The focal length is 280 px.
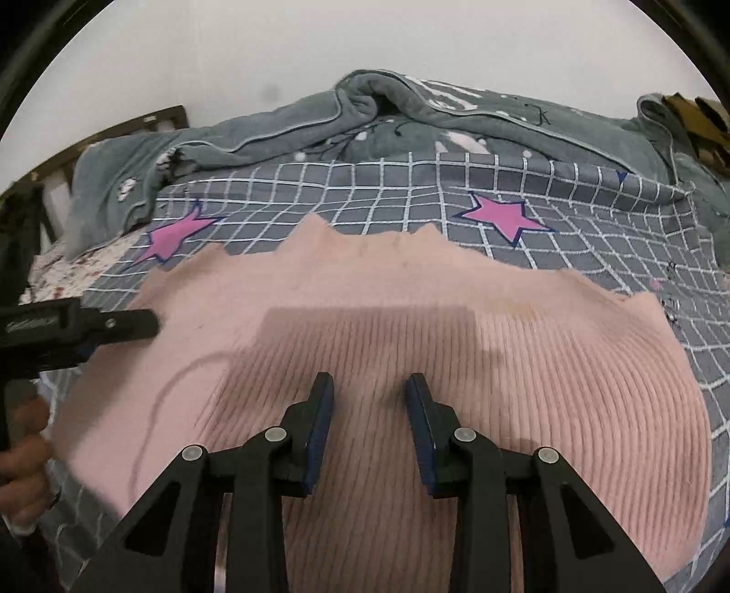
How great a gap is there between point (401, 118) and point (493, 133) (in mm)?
155

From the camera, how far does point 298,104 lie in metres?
0.449

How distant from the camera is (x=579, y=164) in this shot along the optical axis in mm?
288

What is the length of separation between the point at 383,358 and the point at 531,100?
68.5 cm

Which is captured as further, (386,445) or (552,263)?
(552,263)

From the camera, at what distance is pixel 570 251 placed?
239mm

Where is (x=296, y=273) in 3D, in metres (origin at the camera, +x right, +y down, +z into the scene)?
(-0.056, -0.028, 0.205)

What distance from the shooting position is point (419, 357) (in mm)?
135

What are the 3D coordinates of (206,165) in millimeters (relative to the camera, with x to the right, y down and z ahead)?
(-314, -278, 418)

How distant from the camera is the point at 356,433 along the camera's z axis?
10.5cm

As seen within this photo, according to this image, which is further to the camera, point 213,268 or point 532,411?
point 213,268

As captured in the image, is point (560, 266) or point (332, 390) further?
point (560, 266)

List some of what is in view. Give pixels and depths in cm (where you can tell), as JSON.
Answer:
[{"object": "wooden headboard", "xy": [151, 121]}, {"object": "grey blanket", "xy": [320, 123], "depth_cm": 40.3}, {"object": "sweater", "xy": [411, 310], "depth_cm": 16.1}]

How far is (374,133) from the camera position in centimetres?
38.3

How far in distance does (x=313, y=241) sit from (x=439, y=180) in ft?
0.769

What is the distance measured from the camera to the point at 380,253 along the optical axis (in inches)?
8.81

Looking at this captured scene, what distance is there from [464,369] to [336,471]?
7.4 cm

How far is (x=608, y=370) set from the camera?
0.350 feet
